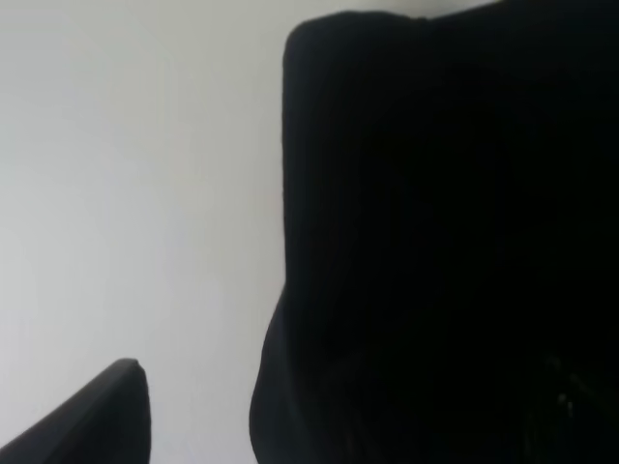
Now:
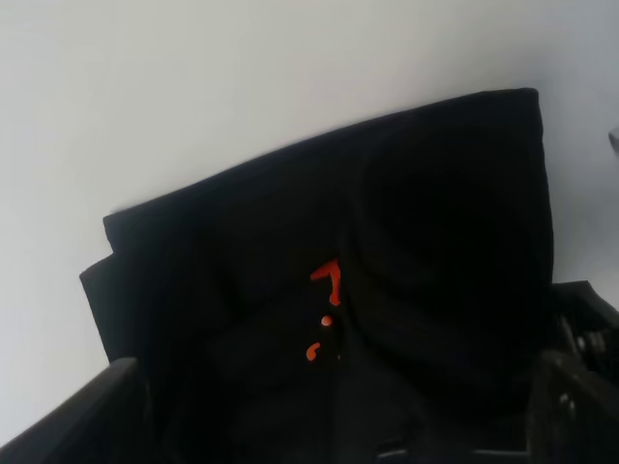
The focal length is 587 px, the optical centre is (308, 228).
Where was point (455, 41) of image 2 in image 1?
out of view
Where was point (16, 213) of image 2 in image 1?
[188, 59]
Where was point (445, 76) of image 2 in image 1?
out of view
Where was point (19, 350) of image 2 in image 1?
[163, 237]
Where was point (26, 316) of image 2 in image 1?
[178, 196]
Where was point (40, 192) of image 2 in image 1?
[219, 37]
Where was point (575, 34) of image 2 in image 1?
out of view
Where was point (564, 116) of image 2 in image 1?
out of view
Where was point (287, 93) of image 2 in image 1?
out of view
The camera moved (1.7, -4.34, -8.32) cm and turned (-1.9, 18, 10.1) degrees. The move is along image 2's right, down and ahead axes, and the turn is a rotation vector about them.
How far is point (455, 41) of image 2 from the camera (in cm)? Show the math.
In image 1: out of view, so can't triangulate
Depth by eye ~ 29.1 cm
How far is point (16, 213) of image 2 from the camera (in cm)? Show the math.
In image 1: (188, 59)
Lens distortion: small
With the camera's turn undone = (188, 59) rotated by (1.9, -18, -10.1) degrees = (-62, 58)
Disparity in y = 58 - 213 = -155 px
Pixels from centre = 58 - 228 = -170 px
Depth = (focal length * move down - pixels from centre * move ahead) / disparity = (587 * (-4.34) - (-170) * (-8.32)) / (-155) = (-2547.58 - 1414.4) / (-155) = -3961.98 / (-155) = 25.6 cm
